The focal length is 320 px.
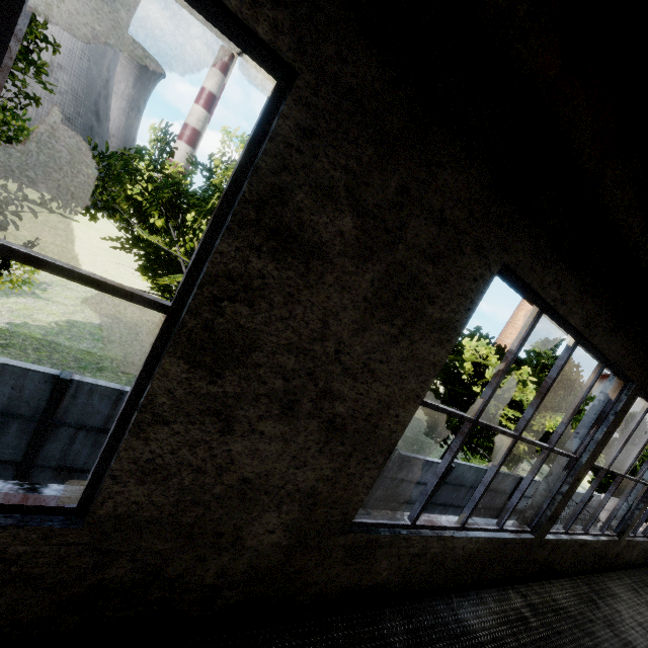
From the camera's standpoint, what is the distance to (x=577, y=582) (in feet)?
20.4

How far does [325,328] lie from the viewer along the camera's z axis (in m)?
2.06

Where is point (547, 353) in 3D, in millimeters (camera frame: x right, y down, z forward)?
(15816, 2116, 22953)

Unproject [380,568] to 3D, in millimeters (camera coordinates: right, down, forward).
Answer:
(564, 2453, 3250)

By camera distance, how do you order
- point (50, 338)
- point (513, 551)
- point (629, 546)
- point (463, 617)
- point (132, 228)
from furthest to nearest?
1. point (50, 338)
2. point (132, 228)
3. point (629, 546)
4. point (513, 551)
5. point (463, 617)

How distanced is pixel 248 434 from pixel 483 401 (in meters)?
2.37

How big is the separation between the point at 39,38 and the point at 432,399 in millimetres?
18689

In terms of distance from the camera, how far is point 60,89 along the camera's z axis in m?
48.6

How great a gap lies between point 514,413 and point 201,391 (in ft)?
46.6

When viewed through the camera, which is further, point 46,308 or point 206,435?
point 46,308

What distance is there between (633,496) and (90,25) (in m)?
78.0

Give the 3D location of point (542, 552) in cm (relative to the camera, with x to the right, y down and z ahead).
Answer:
(344, 360, 511)

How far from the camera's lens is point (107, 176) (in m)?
8.51

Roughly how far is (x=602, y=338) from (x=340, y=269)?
11.6 feet

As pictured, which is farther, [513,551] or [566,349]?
[513,551]

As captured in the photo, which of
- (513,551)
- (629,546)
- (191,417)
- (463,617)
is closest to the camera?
(191,417)

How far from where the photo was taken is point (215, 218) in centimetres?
165

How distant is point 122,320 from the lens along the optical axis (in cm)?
1870

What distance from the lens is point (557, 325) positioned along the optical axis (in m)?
3.37

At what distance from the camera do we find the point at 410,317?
7.64 ft

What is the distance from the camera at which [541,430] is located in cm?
1339

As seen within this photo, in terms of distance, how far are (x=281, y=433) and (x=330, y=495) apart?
32.3 inches

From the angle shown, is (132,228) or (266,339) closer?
(266,339)
